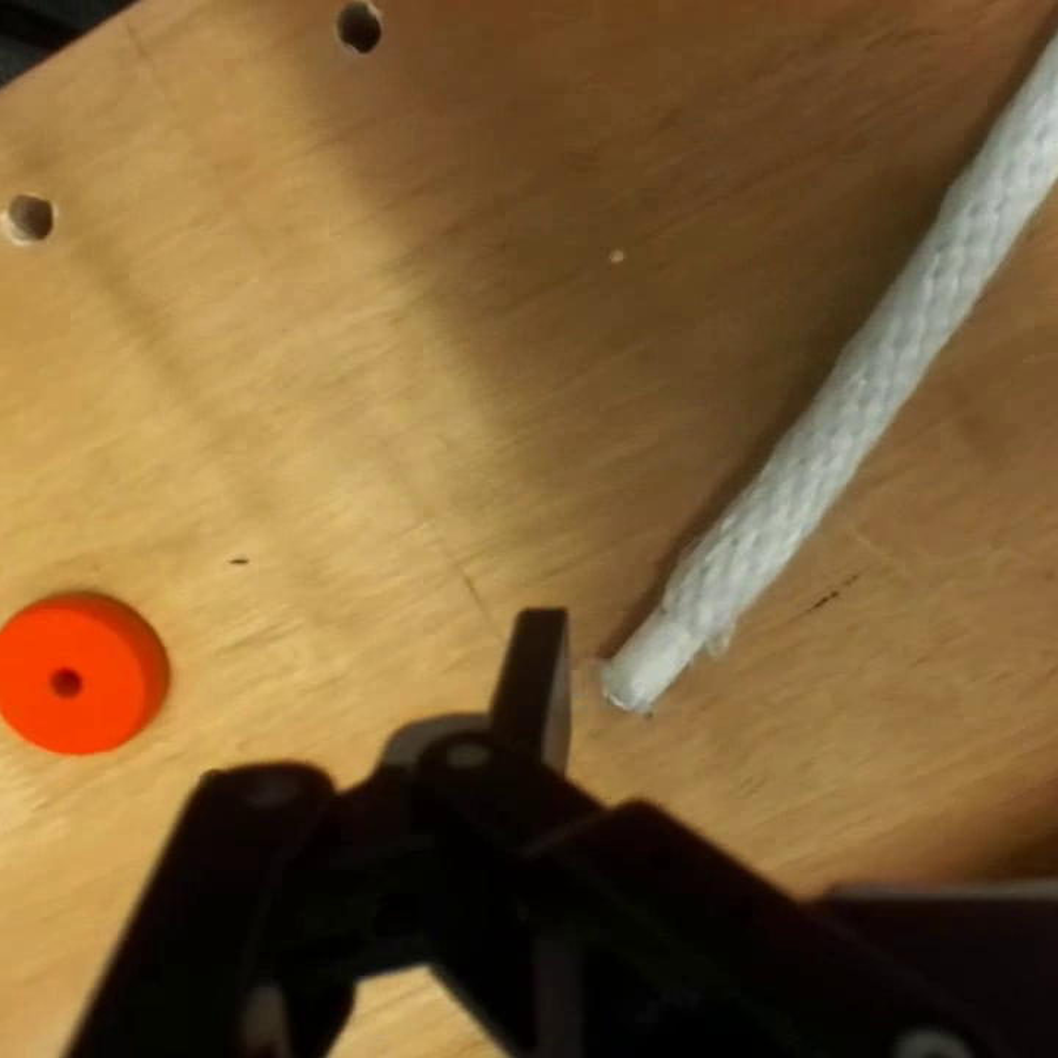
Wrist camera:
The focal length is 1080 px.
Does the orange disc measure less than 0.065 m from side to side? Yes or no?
yes

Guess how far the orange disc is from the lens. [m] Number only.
0.242

